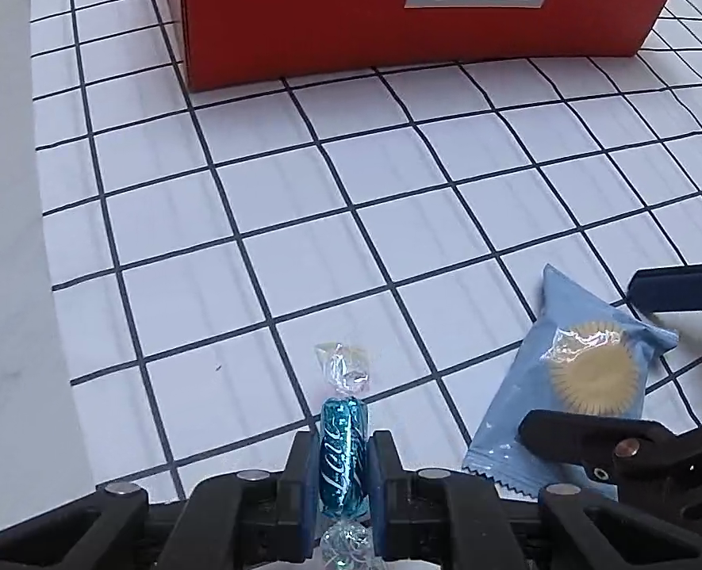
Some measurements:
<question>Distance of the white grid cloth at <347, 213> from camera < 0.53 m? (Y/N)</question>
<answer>Y</answer>
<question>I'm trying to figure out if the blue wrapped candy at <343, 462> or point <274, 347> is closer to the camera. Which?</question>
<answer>the blue wrapped candy at <343, 462></answer>
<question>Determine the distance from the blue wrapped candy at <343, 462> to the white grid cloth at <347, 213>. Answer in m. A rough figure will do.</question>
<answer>about 0.12 m</answer>
